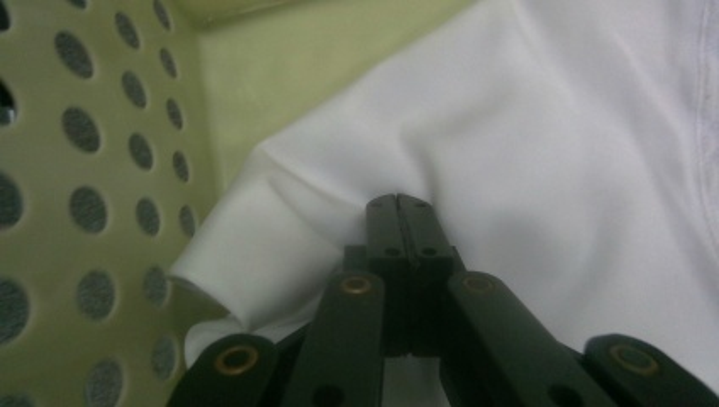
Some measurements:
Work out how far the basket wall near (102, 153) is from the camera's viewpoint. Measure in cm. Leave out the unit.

7.1

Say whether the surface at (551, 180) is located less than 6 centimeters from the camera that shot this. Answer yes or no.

No.

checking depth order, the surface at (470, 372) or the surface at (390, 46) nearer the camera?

surface at (470, 372)

